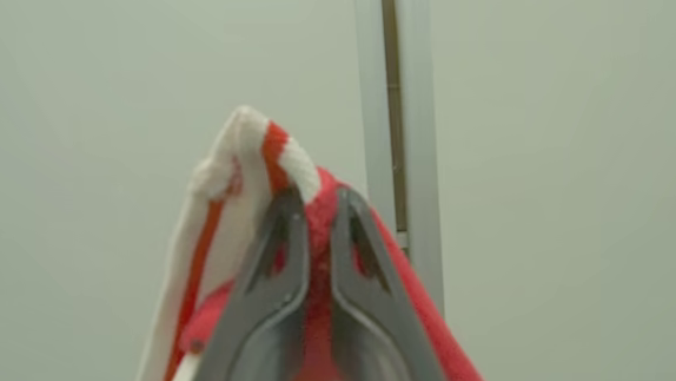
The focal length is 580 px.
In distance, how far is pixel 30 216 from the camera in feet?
1.864

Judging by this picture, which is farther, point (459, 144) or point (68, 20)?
point (459, 144)

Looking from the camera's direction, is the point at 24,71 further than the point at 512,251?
No

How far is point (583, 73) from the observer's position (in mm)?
714

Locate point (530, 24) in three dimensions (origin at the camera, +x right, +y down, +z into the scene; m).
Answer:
(0.231, -0.200, 0.699)

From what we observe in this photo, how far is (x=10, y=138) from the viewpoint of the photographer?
0.562 m

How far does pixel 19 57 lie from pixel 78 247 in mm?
205

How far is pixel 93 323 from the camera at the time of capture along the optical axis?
0.584 metres

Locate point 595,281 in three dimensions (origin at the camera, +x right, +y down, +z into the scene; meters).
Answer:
(0.311, 0.109, 0.717)

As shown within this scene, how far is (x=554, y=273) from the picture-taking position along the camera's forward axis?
2.315 feet

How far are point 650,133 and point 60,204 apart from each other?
27.50 inches

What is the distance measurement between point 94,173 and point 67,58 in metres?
0.124

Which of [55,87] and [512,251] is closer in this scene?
[55,87]

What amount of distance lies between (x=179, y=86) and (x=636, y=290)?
59.8 cm

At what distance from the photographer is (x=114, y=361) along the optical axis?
0.588 meters

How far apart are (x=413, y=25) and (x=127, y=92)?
1.081 ft

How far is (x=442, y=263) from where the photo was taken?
2.214 ft

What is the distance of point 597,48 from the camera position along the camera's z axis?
0.719 meters

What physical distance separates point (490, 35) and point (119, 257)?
19.32 inches

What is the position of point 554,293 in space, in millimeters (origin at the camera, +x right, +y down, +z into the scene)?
(257, 122, 706)

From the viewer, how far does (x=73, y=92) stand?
0.576 meters
